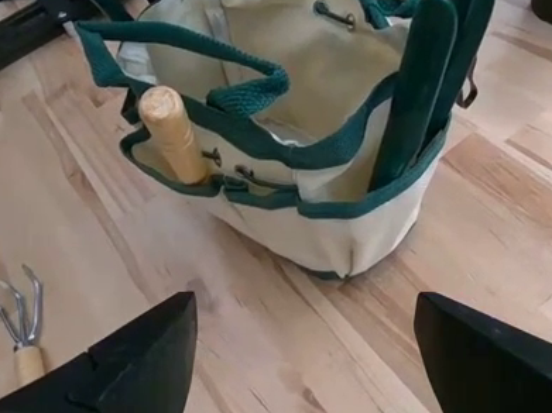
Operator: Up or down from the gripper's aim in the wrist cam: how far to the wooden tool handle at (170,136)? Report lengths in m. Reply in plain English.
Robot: You need 0.025 m up.
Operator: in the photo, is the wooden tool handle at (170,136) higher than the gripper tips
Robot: Yes.
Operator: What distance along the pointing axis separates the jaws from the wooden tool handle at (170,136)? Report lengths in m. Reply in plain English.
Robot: Approx. 0.100 m.
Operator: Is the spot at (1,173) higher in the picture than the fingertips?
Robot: Yes.
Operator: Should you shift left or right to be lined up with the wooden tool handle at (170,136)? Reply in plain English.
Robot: Left.
